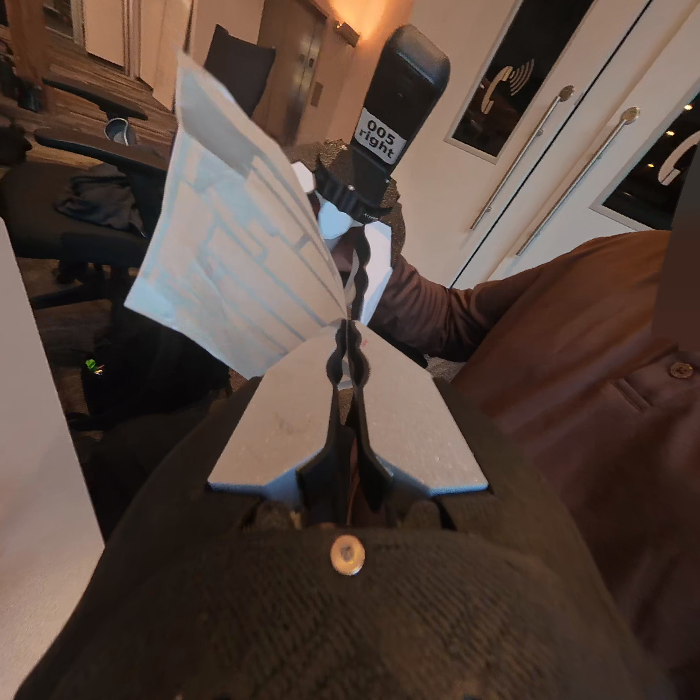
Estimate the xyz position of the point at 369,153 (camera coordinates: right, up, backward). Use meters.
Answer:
(0.016, 0.163, -0.243)

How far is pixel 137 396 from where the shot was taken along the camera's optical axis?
743 mm

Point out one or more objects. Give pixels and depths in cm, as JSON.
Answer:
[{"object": "sticker sheet", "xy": [227, 246], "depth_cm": 12.7}]

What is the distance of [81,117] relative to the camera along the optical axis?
2629 mm

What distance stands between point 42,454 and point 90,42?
764.5cm

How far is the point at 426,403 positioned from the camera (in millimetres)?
86

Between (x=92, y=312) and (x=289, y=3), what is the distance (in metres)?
5.87

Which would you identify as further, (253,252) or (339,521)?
(339,521)

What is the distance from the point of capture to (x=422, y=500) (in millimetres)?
63

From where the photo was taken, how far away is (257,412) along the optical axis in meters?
0.08

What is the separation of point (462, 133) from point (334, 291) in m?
2.57

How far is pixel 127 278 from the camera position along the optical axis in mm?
1018

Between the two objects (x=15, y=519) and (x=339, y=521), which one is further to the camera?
(x=339, y=521)

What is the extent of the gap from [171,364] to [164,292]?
27.41 inches

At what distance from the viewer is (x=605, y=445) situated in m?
0.21

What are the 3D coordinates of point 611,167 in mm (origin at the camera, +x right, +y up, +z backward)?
(1400, 978, -1574)

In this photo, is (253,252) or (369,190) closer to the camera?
(253,252)

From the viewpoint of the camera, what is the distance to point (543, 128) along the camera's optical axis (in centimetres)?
171.4
